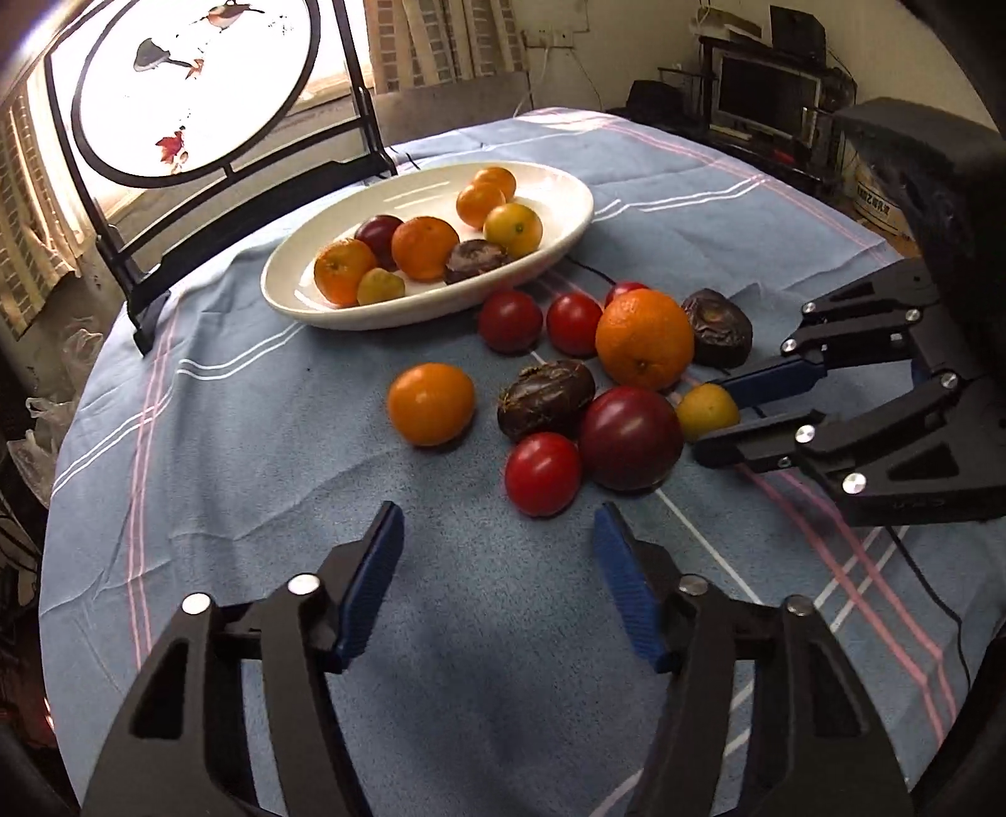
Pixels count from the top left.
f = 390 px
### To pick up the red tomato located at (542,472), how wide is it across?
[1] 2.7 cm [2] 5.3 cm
1

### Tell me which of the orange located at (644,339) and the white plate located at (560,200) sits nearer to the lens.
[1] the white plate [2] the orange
2

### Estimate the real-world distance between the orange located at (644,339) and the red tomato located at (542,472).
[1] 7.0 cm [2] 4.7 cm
1

